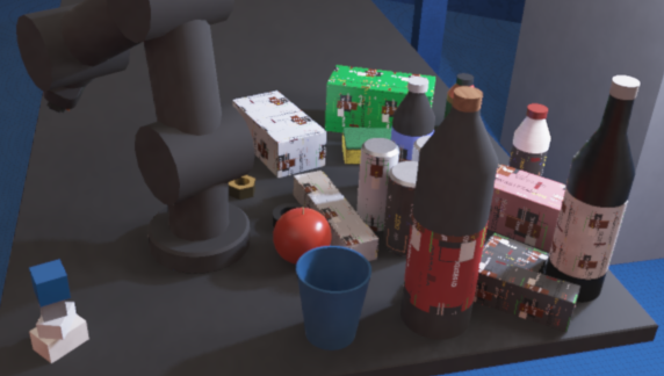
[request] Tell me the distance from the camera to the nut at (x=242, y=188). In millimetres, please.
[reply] 1148
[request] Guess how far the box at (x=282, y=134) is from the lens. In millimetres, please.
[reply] 1208
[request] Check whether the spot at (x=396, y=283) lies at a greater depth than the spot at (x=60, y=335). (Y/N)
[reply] Y.
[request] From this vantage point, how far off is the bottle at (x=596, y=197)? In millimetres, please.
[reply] 901
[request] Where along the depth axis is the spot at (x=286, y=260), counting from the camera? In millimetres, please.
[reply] 1034
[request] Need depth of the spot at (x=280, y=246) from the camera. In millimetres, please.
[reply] 997
